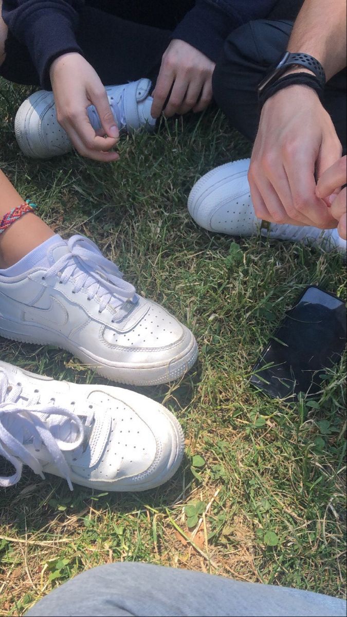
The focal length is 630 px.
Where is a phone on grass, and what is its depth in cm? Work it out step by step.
Location: (303, 346)
Endpoints: (271, 396), (335, 296)
Span in the image = sqrt((335 - 271)^2 + (396 - 296)^2) = 119 px
True span ≈ 14.7 cm
Depth = focal length * true span / span in the image = 630 * 14.7 / 119 = 77.8 cm
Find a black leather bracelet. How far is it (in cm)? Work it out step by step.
Location: (291, 82)
Endpoints: (260, 92), (318, 80)
Span in the image = sqrt((318 - 260)^2 + (92 - 80)^2) = 59 px
True span ≈ 5.8 cm
Depth = focal length * true span / span in the image = 630 * 5.8 / 59 = 61.9 cm
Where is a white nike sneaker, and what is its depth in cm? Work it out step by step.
Location: (55, 137)
Endpoints: (15, 134), (152, 100)
Span in the image = sqrt((152 - 15)^2 + (134 - 100)^2) = 141 px
True span ≈ 20.2 cm
Depth = focal length * true span / span in the image = 630 * 20.2 / 141 = 90.3 cm
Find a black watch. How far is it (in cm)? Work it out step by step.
Location: (292, 62)
Endpoints: (259, 83), (320, 62)
Span in the image = sqrt((320 - 259)^2 + (83 - 62)^2) = 65 px
True span ≈ 6.4 cm
Depth = focal length * true span / span in the image = 630 * 6.4 / 65 = 62.0 cm
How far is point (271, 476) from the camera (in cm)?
72.1
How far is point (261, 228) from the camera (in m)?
0.837
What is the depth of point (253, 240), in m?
0.841
